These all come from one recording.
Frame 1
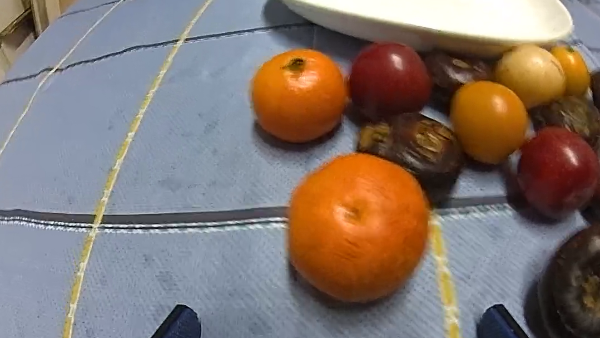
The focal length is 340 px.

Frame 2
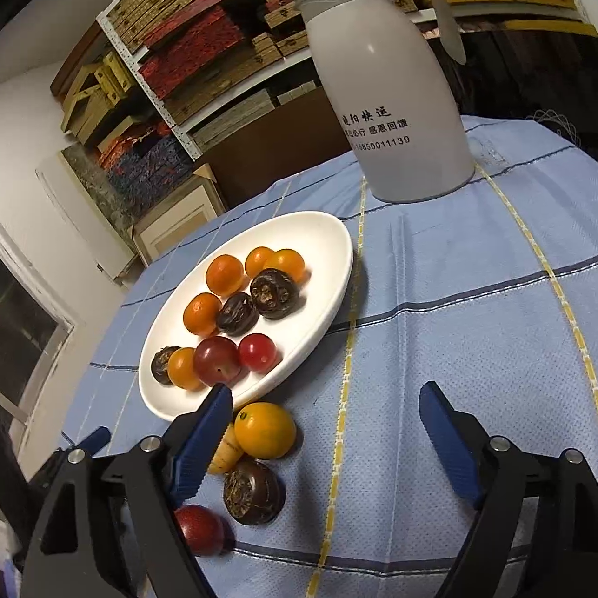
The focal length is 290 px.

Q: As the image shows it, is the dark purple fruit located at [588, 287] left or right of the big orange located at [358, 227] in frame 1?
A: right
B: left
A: A
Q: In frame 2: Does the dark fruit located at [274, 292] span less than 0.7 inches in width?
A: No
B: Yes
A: A
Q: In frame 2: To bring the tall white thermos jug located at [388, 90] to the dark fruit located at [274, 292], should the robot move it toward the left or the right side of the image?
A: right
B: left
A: B
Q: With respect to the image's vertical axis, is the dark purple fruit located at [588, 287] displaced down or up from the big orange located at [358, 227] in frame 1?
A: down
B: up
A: A
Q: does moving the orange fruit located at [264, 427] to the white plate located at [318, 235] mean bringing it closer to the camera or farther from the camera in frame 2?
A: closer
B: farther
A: B
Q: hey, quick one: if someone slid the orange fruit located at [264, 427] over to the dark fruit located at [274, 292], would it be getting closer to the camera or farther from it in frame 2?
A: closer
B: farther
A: B
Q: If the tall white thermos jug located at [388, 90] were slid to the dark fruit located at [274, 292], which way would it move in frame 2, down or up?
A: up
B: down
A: B
